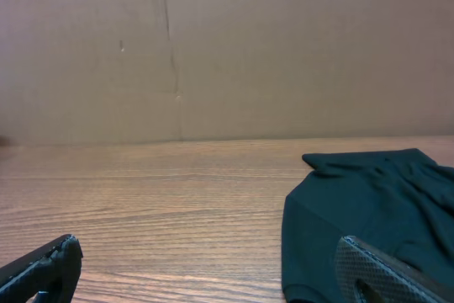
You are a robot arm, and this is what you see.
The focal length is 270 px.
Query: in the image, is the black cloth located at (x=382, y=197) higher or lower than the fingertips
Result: Higher
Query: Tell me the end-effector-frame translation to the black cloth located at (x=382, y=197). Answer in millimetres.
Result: 252 millimetres to the right, 154 millimetres down and 259 millimetres forward
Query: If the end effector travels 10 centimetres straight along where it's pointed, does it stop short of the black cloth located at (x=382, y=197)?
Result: Yes
